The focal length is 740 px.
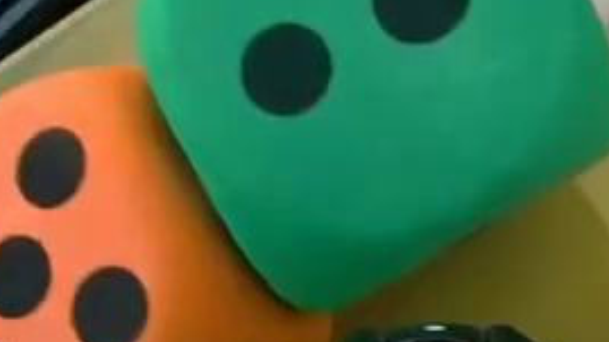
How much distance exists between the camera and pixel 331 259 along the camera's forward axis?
13.3 cm

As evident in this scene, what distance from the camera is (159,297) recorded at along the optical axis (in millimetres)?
139

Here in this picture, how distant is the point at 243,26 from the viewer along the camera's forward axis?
137 millimetres

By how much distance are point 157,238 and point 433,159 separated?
0.178 feet

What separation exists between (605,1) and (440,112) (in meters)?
0.116

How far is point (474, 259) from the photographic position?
0.673 feet

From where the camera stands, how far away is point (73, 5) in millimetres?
278

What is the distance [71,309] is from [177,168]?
0.034 metres

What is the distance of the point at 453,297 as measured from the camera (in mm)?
203

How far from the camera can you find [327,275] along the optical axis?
0.136 metres

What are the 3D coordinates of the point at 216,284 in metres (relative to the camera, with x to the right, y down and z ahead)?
(-0.017, 0.022, 0.141)

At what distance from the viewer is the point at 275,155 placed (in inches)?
5.23

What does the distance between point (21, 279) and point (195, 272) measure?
0.121 feet

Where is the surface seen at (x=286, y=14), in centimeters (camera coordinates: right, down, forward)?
(-0.3, -2.8, 13.6)

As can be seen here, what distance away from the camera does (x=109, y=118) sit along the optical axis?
0.150m

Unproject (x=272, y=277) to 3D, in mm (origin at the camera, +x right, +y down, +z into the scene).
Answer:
(-6, 20, 139)

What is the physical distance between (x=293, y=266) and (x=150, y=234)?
2.8 cm

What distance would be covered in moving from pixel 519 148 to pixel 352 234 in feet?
0.109
